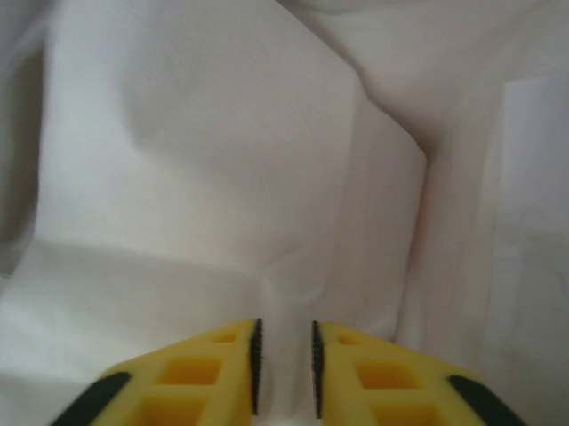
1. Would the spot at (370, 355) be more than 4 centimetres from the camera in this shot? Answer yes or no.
Yes
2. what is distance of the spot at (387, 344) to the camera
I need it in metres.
Estimated at 0.076 metres.
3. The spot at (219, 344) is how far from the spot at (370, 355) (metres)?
Roughly 0.032 metres in a straight line.
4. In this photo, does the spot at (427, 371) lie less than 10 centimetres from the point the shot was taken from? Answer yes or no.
Yes
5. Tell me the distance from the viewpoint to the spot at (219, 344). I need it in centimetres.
Somewhere near 7.5 centimetres.
